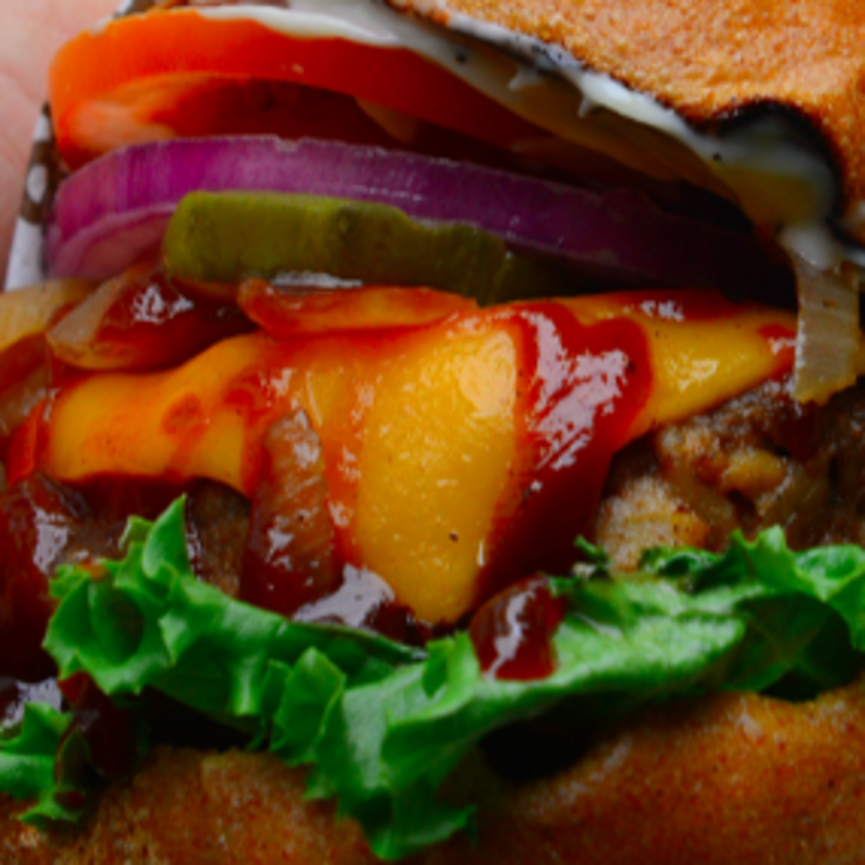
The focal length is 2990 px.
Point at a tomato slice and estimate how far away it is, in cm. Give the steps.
Location: (244, 83)
Endpoints: (50, 77), (523, 125)
Size in pixels = √((523 - 50)² + (125 - 77)²) = 475 px
Real size ≈ 4.7 cm
Distance from the camera = focal length · real size / size in pixels = 2990 · 4.7 / 475 = 29.6 cm
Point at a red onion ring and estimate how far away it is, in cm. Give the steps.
Location: (408, 183)
Endpoints: (68, 183), (784, 268)
Size in pixels = √((784 - 68)² + (268 - 183)²) = 721 px
Real size ≈ 6.9 cm
Distance from the camera = focal length · real size / size in pixels = 2990 · 6.9 / 721 = 28.6 cm
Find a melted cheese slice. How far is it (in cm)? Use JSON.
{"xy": [438, 417], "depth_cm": 26.4}
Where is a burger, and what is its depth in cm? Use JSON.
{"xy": [465, 459], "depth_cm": 26.3}
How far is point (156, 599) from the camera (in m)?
0.26
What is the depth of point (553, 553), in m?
0.27
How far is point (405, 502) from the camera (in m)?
0.26
